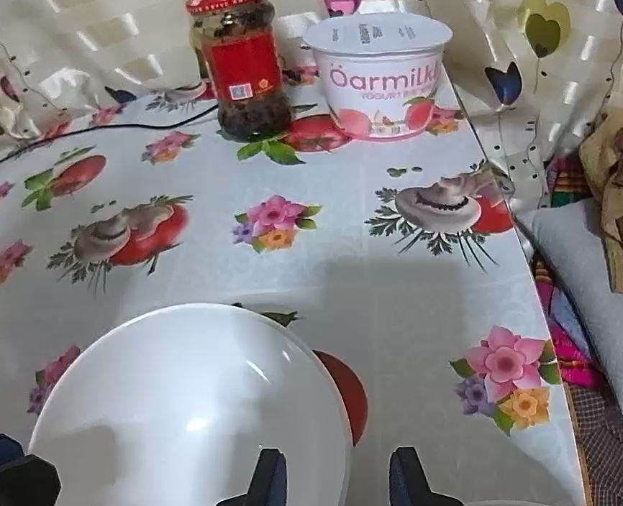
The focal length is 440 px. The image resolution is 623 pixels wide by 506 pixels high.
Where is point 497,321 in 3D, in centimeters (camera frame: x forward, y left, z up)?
(21.1, -9.6, -3.3)

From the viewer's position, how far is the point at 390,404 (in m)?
0.19

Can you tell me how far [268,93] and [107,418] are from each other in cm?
28.4

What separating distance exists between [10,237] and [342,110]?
32.3 cm

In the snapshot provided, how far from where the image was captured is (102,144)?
1.459ft

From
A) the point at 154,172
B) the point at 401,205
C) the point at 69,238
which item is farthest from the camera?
the point at 154,172

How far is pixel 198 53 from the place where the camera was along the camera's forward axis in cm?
46.0

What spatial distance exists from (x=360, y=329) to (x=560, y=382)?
0.10 metres

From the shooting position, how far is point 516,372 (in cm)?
18.8

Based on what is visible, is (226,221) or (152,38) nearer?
(226,221)

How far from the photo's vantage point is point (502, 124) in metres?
0.44

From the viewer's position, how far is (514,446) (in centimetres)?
16.4

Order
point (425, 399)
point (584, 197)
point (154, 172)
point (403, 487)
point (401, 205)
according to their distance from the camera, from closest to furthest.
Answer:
point (403, 487)
point (425, 399)
point (401, 205)
point (154, 172)
point (584, 197)

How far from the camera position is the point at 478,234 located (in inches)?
10.14

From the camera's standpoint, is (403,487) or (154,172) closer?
(403,487)

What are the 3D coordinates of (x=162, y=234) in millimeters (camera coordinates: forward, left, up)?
(305, 105, 16)

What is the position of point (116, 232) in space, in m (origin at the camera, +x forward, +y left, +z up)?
(0.319, 0.149, 0.021)

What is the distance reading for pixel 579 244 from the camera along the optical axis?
1.419 ft

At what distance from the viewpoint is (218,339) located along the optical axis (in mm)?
154

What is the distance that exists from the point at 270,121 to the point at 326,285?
184 millimetres

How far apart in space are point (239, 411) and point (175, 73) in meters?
0.45

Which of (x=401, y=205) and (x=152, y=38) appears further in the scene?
(x=152, y=38)

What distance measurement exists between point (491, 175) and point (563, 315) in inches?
10.10
